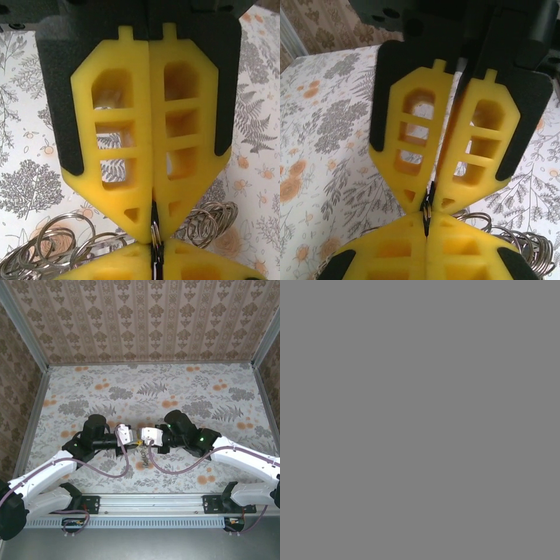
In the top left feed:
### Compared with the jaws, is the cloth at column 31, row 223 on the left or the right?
left

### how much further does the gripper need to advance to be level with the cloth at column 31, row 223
~122 millimetres

